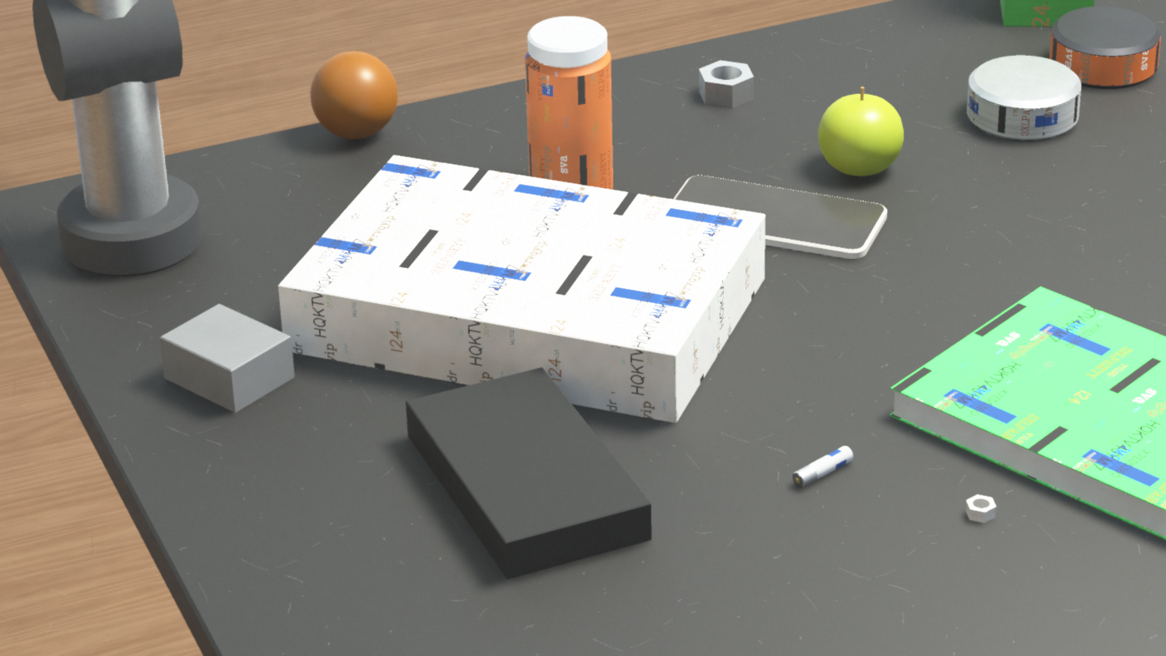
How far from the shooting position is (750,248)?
1.955 metres

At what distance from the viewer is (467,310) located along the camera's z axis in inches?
73.82

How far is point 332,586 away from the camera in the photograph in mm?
1710

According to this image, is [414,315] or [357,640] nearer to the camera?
[357,640]

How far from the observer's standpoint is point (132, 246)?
2.010 meters

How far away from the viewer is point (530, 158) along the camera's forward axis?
209.2 cm

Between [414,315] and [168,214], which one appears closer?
[414,315]

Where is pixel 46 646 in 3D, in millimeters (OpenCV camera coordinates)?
(-524, 311, 2795)

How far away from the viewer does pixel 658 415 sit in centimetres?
185.3

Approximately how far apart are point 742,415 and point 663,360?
0.069m

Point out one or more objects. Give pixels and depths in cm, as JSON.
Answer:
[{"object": "can", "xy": [1106, 46], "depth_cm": 222.7}, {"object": "nut", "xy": [980, 509], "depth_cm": 174.9}]

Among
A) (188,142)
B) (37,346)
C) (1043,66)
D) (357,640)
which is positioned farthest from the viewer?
(188,142)

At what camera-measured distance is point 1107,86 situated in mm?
2236

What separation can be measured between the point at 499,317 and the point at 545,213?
140mm

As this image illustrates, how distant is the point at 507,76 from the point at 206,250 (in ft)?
5.917

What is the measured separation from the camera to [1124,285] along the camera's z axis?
1987 millimetres

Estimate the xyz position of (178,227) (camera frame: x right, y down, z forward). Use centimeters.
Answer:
(-28.6, -7.1, 202.4)

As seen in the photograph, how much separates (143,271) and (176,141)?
5.550 feet
